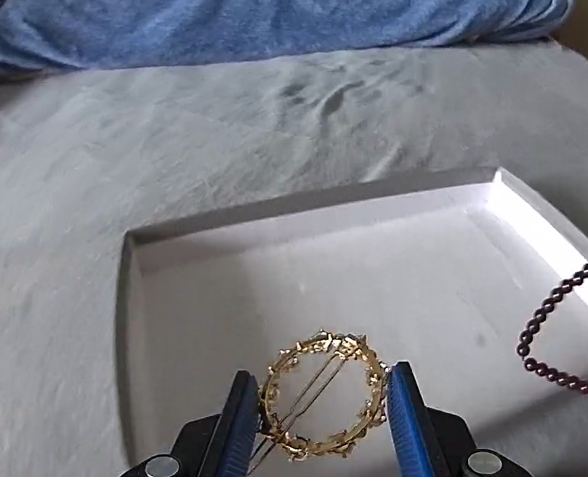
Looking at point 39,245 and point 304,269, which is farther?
point 39,245

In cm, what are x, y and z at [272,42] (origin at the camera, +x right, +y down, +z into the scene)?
(-4.2, -35.2, 74.9)

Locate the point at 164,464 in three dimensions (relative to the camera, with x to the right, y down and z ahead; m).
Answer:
(-0.026, 0.043, 0.076)

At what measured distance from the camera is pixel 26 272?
0.304 meters

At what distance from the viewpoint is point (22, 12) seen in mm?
637

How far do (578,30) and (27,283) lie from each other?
5.735 feet

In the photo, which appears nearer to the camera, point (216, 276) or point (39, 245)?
point (216, 276)

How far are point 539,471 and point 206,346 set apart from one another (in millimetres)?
193

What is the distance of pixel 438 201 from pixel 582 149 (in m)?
0.265

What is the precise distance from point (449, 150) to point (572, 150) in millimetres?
165

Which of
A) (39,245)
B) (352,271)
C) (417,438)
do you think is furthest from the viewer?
(39,245)

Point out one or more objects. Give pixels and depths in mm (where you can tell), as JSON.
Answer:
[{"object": "shallow white tray", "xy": [325, 257], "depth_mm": 304}, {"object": "dark red bead bracelet", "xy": [580, 344]}, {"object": "round gold wreath-shaped hair clip", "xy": [323, 398]}]

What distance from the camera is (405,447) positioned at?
3.51 inches

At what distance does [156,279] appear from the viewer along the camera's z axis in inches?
11.49

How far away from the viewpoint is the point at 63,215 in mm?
358

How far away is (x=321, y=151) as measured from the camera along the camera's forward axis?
42.2 cm

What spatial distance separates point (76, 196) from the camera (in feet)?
1.245

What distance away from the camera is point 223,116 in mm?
492
